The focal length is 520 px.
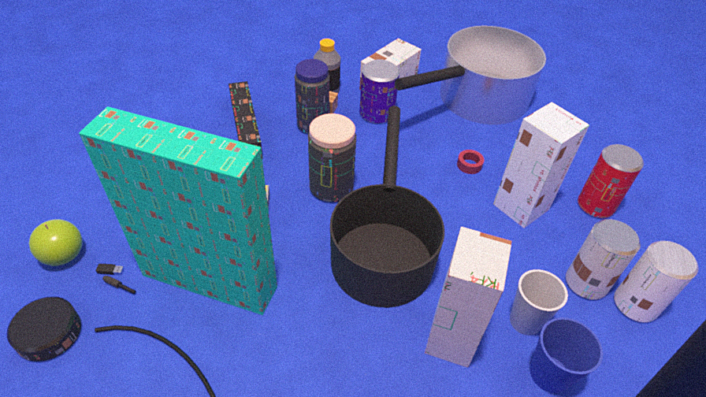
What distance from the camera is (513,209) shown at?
2.961 feet

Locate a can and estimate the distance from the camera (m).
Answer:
[44, 328], 0.703 m

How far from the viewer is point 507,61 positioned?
1179 millimetres

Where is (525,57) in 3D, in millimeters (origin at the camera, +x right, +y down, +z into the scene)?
(376, -306, 1138)

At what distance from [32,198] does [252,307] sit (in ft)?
1.51

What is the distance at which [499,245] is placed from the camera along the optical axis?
24.66 inches

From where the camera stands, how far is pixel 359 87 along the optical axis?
1.15 m

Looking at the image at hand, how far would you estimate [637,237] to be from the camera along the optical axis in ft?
2.43

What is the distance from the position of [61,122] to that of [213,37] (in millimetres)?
414

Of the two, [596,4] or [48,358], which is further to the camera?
[596,4]

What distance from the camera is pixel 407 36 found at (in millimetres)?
1317

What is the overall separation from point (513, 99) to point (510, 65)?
0.557ft

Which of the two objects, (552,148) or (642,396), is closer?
(642,396)

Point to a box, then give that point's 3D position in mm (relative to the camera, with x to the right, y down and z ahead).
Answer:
(468, 295), at (135, 114, 610)

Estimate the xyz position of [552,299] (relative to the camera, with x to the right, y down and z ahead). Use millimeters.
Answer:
(284, 144, 745)

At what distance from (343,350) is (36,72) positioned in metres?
0.94

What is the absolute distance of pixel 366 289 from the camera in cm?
75.7

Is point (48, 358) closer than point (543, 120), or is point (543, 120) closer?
point (48, 358)

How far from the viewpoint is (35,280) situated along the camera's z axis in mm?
793

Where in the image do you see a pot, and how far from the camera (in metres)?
(385, 236), 0.874 metres
